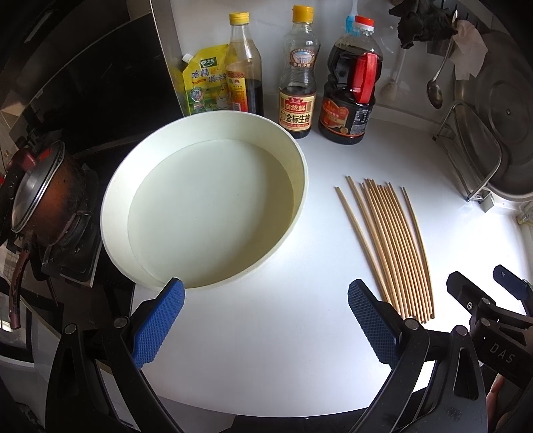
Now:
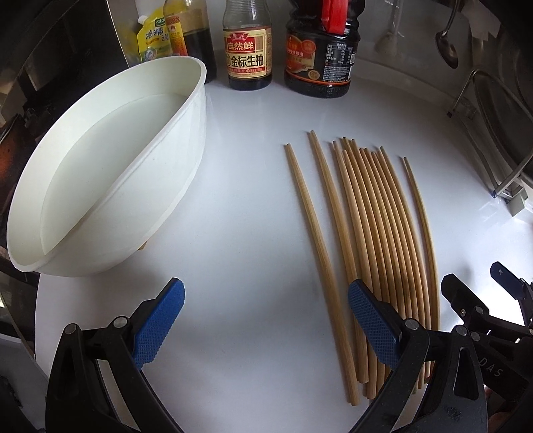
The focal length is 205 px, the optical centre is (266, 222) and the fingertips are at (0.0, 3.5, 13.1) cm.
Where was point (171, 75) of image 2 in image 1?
[240, 126]
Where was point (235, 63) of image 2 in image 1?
[289, 119]
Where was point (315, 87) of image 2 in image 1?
[342, 137]
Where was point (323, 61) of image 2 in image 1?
[351, 122]
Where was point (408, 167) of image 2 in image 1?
[406, 195]
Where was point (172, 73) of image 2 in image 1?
[241, 125]
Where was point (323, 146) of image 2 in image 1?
[357, 186]
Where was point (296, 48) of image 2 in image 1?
[334, 111]
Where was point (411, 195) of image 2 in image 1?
[409, 216]
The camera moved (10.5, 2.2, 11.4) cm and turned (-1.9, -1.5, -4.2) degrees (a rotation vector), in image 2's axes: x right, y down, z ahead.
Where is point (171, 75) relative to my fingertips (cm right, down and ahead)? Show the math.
Same point in image 1: (240, 126)
Lens distortion: too large to triangulate
Depth ~ 19.3 cm
Right of the camera ~ -12.4 cm
Down from the camera ~ -19.2 cm
Offset = (right, down, depth) - fingertips = (-12.4, -19.2, 19.3) - (0.0, 3.5, 13.1) = (-12.4, -22.7, 6.2) cm
Between the fingers? no
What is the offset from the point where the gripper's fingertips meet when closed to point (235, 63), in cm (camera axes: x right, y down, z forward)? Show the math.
Same point in image 1: (289, 119)
Lens distortion: too large to triangulate
Depth ~ 21.3 cm
Right of the camera ~ -4.2 cm
Down from the camera ~ -21.4 cm
Offset = (right, down, depth) - fingertips = (-4.2, -21.4, 21.3) - (0.0, 3.5, 13.1) = (-4.2, -24.9, 8.2) cm
Between the fingers? no
